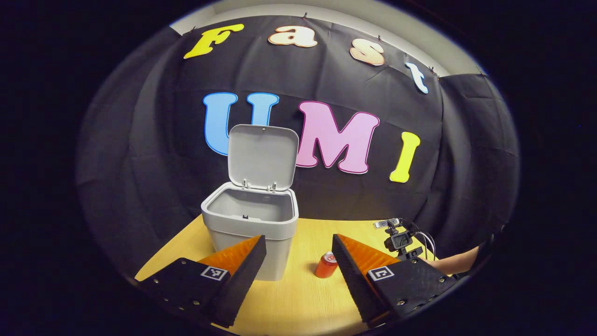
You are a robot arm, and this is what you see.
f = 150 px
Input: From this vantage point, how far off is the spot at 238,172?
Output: 41.6 centimetres
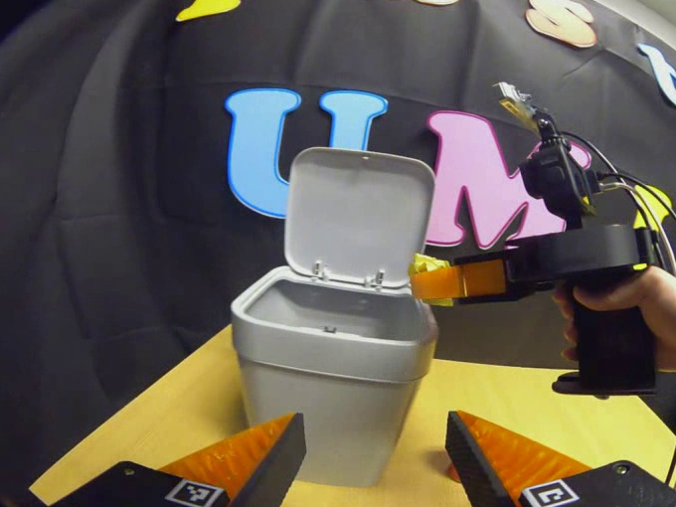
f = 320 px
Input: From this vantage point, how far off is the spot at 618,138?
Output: 46.2 centimetres
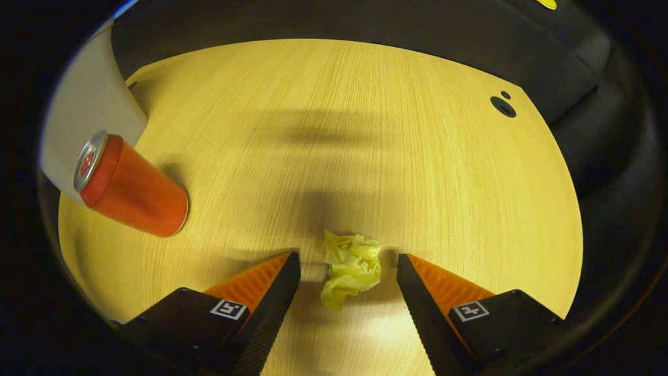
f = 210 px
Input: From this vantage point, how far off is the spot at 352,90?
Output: 21.0 centimetres
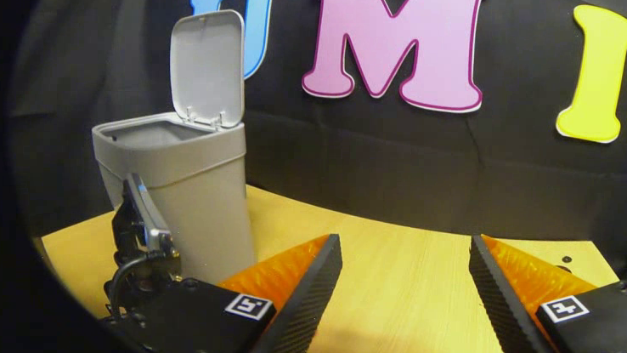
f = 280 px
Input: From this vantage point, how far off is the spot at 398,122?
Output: 48.8 centimetres
